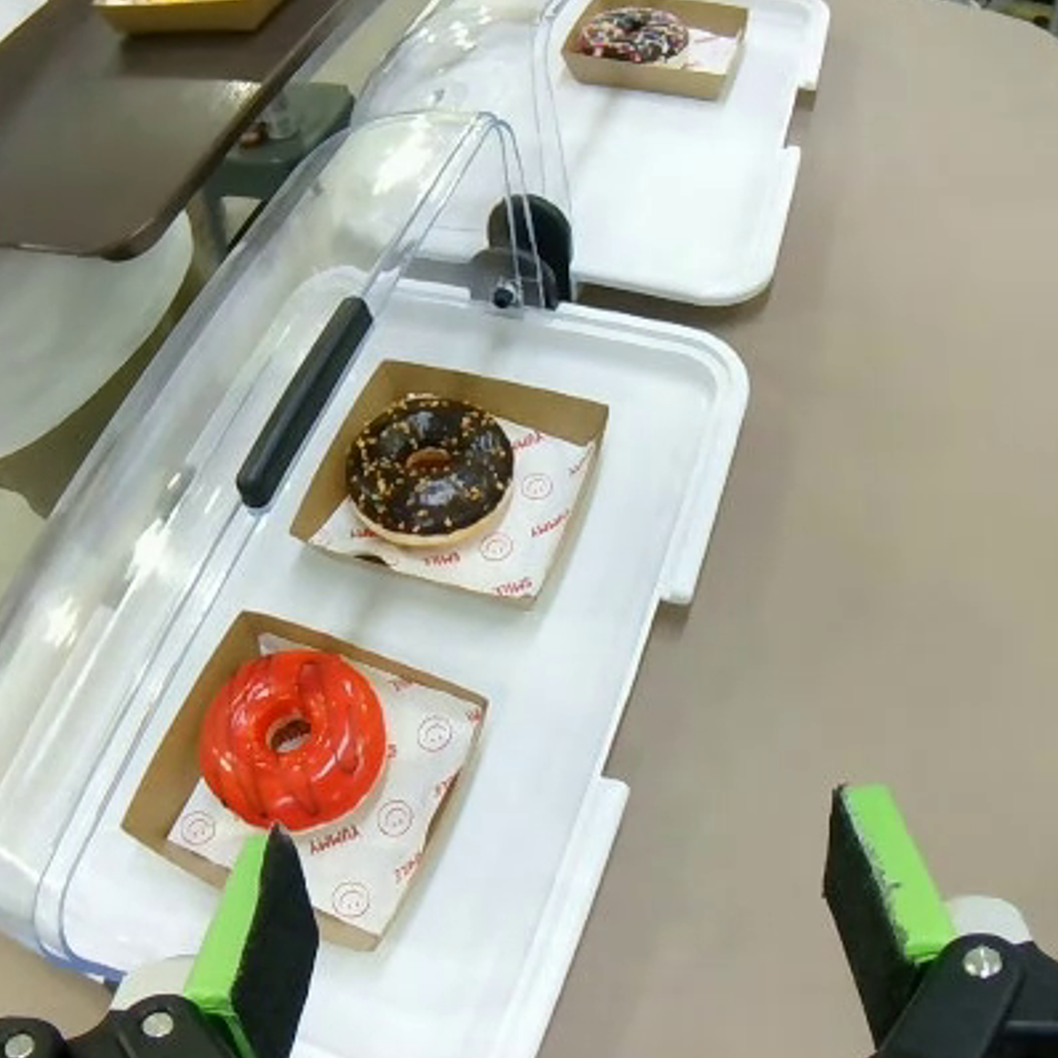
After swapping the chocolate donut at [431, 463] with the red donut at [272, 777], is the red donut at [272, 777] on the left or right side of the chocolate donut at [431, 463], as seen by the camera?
right

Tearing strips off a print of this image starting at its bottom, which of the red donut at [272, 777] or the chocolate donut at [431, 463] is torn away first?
the red donut

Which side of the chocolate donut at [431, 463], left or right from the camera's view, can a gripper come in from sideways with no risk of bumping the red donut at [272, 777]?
right

